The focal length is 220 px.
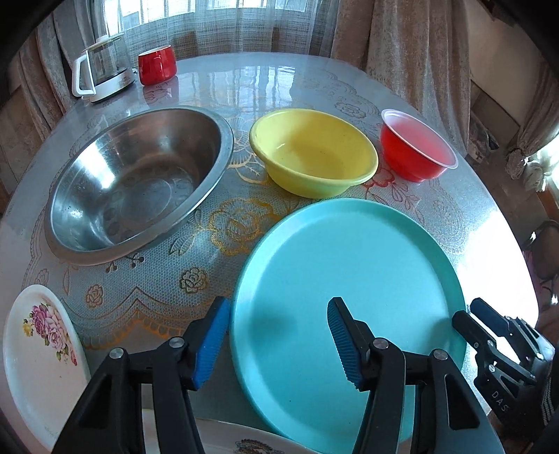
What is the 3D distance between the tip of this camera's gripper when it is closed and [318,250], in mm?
52

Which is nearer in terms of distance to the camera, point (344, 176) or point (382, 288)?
point (382, 288)

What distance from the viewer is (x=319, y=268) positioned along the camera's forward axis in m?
0.15

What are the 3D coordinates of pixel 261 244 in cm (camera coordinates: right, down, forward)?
(-1.1, 0.1, 14.5)

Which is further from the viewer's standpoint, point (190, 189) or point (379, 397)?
point (190, 189)

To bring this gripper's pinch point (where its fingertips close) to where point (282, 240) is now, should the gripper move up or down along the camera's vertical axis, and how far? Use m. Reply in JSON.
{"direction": "up", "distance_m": 0.038}

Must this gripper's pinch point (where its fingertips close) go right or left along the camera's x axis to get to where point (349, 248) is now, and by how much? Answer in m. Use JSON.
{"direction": "right", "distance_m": 0.057}

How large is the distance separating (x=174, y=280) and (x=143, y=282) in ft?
0.09

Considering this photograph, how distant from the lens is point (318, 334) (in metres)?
0.13

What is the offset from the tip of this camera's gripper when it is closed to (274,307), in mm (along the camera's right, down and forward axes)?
(-2, 6, 5)

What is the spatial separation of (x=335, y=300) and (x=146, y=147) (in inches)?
8.47

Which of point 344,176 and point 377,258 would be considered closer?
point 377,258

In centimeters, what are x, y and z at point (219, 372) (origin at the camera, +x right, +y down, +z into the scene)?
(-3.7, 8.2, 11.5)

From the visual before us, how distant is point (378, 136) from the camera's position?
265 millimetres

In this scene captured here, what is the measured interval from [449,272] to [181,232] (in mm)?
245

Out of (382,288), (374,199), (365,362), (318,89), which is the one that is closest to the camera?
(365,362)

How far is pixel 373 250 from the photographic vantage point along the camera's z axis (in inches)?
6.56

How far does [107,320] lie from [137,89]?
1.644ft

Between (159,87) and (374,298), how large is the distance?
0.52 metres

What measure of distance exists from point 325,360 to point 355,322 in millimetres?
53

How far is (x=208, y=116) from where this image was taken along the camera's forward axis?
0.16 metres

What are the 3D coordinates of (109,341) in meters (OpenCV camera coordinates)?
(-0.125, 0.072, 0.110)

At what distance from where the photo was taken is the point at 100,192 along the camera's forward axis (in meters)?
0.16

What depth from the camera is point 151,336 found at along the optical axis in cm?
11.9

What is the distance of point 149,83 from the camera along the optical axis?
1.028 ft

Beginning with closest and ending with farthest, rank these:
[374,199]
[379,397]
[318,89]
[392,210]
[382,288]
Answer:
[379,397] < [382,288] < [392,210] < [374,199] < [318,89]

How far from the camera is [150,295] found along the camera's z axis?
0.436 ft
